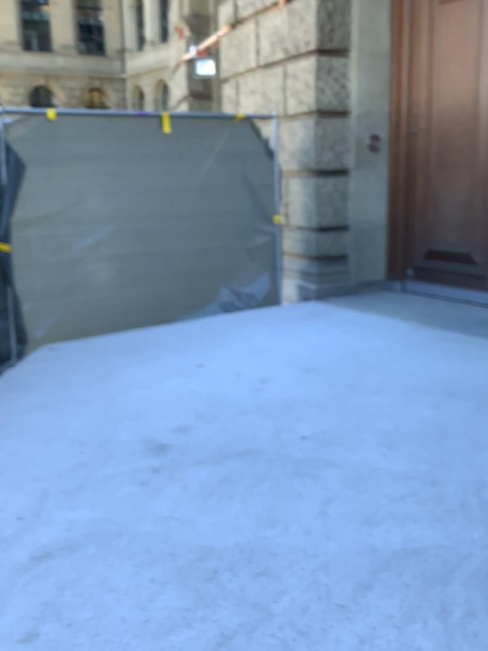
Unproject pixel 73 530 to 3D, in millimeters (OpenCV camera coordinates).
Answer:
(-649, 783, 2766)

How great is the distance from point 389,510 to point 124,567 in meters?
1.03

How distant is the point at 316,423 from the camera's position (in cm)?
372

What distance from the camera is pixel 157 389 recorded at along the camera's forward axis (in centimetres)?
435

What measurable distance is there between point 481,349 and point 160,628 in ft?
10.4

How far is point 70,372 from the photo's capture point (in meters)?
4.82

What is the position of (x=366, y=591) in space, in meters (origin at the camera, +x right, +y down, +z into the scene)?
(0.40, 0.86, 2.32)

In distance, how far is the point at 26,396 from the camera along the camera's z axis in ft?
14.4

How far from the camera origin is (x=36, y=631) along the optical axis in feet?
7.22

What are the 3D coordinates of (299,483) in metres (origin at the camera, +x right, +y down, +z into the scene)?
(0.23, 0.67, 3.06)

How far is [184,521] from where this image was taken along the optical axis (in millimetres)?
2803

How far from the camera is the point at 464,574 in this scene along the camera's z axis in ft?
7.79

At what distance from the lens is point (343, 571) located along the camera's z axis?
2430mm

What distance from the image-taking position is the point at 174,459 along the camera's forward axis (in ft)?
11.0
